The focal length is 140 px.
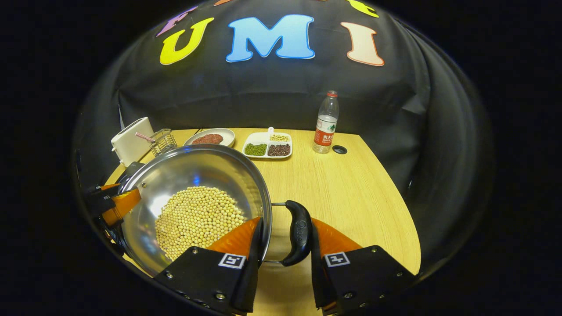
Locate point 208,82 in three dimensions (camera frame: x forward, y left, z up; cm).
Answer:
(47.3, 32.9, 40.0)

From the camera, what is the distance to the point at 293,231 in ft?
0.351

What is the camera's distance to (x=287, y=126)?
1.969 ft

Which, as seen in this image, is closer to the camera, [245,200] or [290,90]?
[245,200]

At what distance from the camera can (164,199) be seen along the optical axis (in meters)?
0.196

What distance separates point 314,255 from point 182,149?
0.274 m

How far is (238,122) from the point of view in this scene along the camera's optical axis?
0.603m

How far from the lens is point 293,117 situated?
0.572 metres

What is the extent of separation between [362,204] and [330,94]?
34.7cm

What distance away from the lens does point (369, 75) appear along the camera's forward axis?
1.292ft

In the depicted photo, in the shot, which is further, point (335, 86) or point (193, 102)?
point (193, 102)

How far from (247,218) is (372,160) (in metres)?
0.447

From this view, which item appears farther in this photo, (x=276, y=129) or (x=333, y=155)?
(x=276, y=129)

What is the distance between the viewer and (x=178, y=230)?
0.504ft

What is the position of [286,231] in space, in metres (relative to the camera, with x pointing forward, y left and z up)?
(0.240, -0.008, -0.153)

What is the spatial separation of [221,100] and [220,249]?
25.07 inches

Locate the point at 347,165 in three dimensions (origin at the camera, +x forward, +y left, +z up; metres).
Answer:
(0.404, -0.204, -0.014)

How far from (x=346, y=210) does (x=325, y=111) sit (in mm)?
307

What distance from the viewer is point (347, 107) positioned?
0.510 metres

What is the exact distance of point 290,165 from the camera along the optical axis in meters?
0.406

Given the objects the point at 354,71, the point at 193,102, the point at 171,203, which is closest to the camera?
the point at 171,203

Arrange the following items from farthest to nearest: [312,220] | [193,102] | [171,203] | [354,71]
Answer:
1. [193,102]
2. [354,71]
3. [171,203]
4. [312,220]

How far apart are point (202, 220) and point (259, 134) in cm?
41.1
